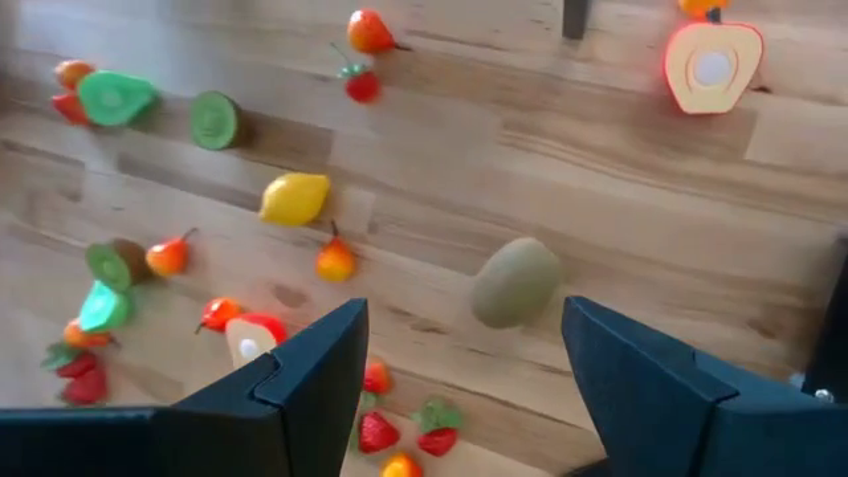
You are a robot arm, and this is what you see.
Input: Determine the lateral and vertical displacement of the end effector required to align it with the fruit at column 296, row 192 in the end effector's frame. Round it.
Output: left 0.12 m, down 0.03 m
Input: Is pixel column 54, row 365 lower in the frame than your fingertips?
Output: yes
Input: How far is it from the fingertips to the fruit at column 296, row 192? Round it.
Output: approx. 0.27 m
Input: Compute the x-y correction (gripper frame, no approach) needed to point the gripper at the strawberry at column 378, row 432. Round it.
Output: left 0.06 m, down 0.21 m
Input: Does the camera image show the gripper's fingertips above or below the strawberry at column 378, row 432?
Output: above
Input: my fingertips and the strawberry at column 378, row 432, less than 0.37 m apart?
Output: yes
